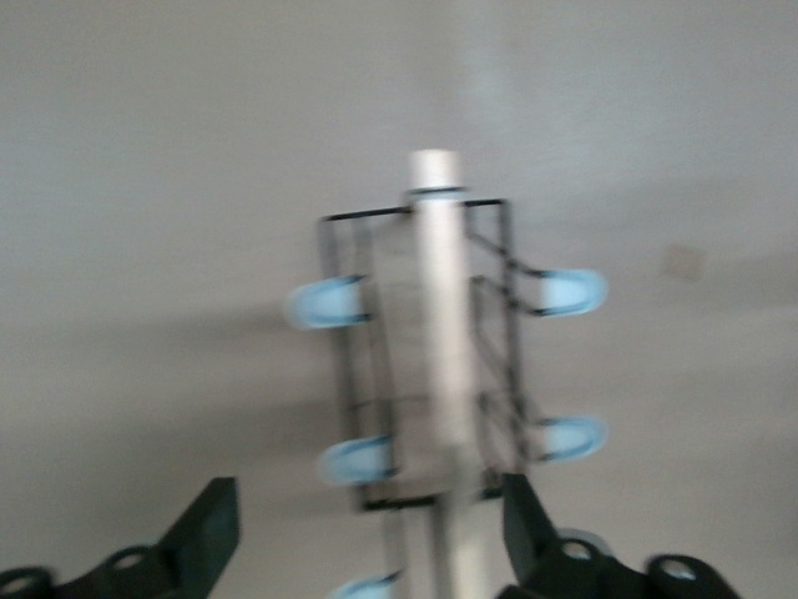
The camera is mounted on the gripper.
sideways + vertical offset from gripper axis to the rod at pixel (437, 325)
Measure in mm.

right 25 mm and up 49 mm

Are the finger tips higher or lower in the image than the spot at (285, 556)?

higher

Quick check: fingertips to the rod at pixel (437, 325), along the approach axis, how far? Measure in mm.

53 mm

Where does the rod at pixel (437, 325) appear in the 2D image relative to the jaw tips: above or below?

above

